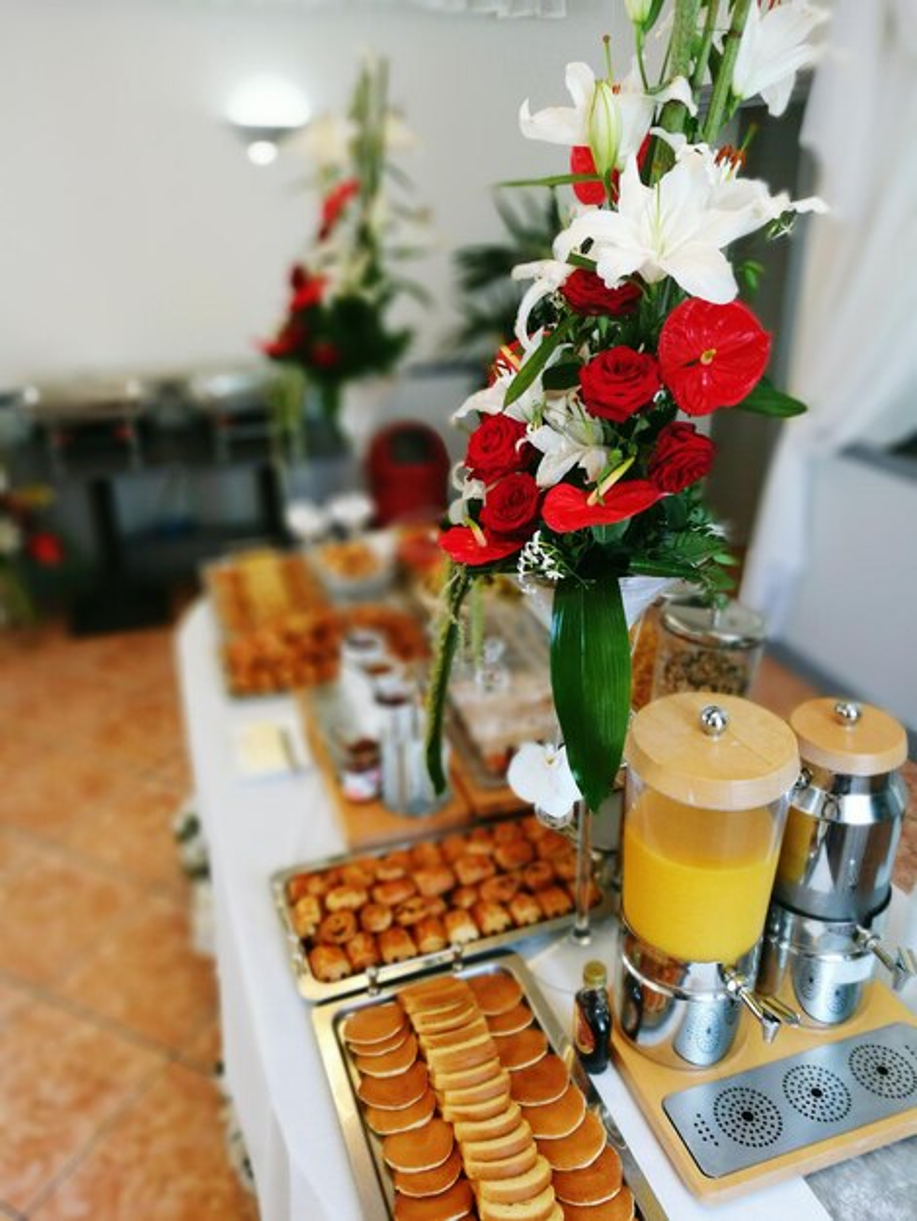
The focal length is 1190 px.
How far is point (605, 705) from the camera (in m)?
1.293
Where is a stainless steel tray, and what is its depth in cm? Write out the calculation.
Location: (412, 964)
Opposite edges: (287, 945), (611, 902)
Size in the image = √((611 - 287)² + (945 - 902)²) = 327 px
True size ≈ 44.0 cm
Distance from the camera = focal length · true size / size in the image = 1190 · 44.0 / 327 = 160.1 cm
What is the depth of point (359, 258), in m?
2.897
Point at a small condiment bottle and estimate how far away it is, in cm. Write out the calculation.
Location: (594, 1019)
Opposite edges: (592, 1071), (594, 960)
Size in the image = √((594 - 592)² + (1071 - 960)²) = 111 px
True size ≈ 13.5 cm
Distance from the camera = focal length · true size / size in the image = 1190 · 13.5 / 111 = 144.7 cm
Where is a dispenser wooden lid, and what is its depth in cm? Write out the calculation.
Location: (713, 751)
Opposite edges: (629, 736), (798, 767)
Size in the image = √((798 - 629)² + (767 - 736)²) = 172 px
True size ≈ 19.3 cm
Distance from the camera = focal length · true size / size in the image = 1190 · 19.3 / 172 = 133.5 cm
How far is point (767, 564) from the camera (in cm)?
364.4
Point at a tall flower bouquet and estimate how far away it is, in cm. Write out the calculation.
Location: (348, 252)
Opposite edges: (324, 412), (383, 61)
Size in the image = √((383 - 324)² + (412 - 61)²) = 356 px
True size ≈ 87.5 cm
Distance from the camera = focal length · true size / size in the image = 1190 · 87.5 / 356 = 292.5 cm
